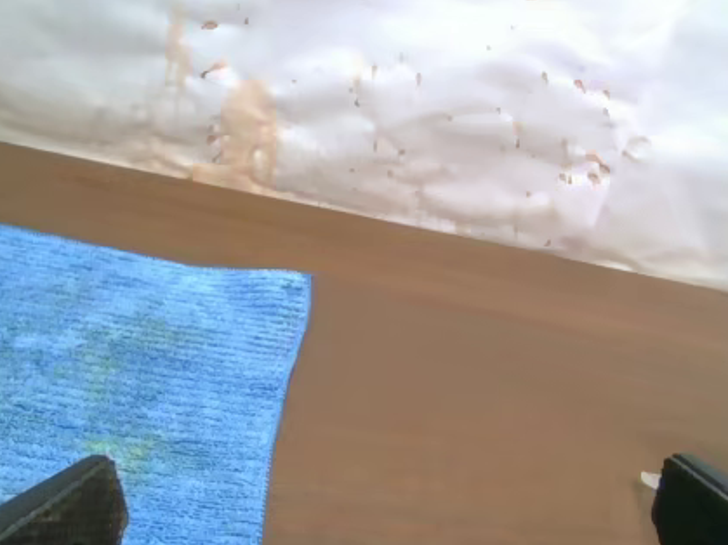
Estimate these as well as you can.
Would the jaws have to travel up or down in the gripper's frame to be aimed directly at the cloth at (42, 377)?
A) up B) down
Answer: B
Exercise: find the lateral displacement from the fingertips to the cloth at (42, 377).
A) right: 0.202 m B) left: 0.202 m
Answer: B
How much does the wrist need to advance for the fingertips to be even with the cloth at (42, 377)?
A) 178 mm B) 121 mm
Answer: A
